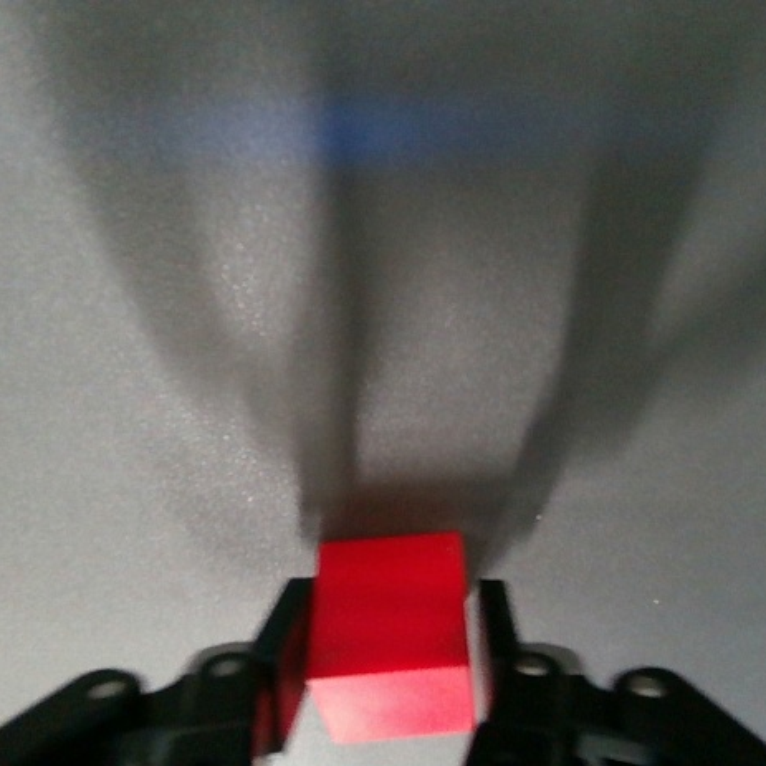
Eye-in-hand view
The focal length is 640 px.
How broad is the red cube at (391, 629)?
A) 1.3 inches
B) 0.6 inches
A)
